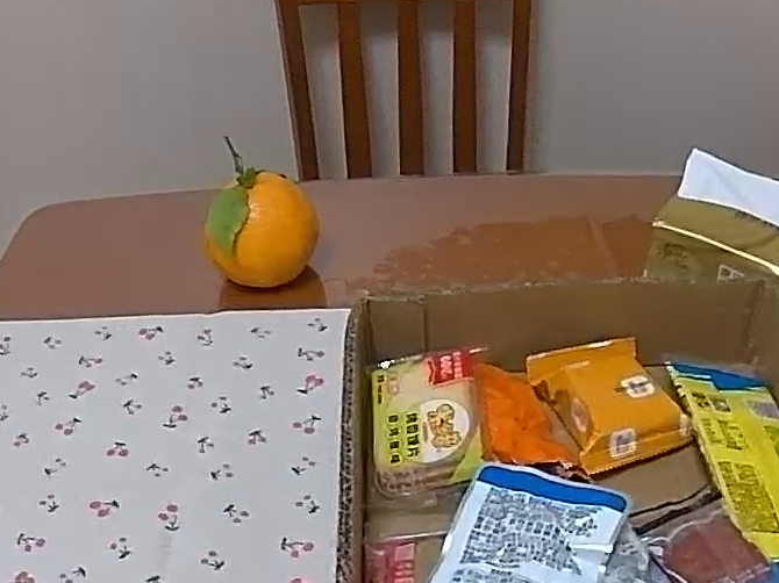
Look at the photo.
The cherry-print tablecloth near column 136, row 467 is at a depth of 19.3 in.
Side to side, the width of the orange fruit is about 3.1 in.
